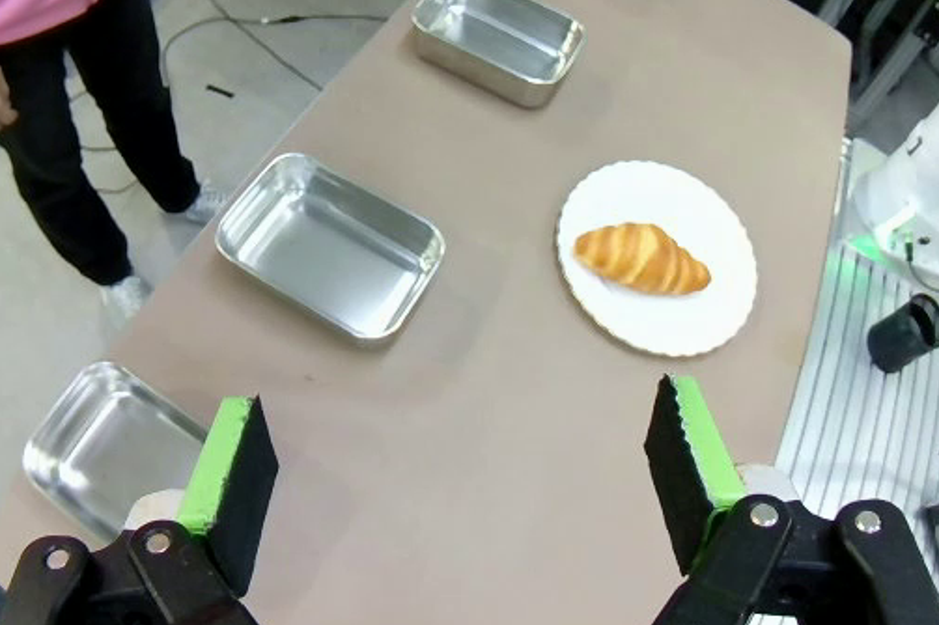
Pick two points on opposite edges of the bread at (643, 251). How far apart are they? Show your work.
Real size ≈ 6.6 cm
Endpoints: (643, 224), (643, 291)
Apparent size = 291 − 224 = 67 px
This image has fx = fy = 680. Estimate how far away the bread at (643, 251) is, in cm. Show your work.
Distance = focal length × real size / apparent size = 680 × 6.6 / 67 = 67.0 cm
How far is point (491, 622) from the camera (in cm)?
48.5
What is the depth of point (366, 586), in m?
0.493
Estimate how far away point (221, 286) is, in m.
0.612
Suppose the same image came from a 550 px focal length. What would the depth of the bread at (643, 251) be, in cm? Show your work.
Distance = focal length × real size / apparent size = 550 × 6.6 / 67 = 54.2 cm
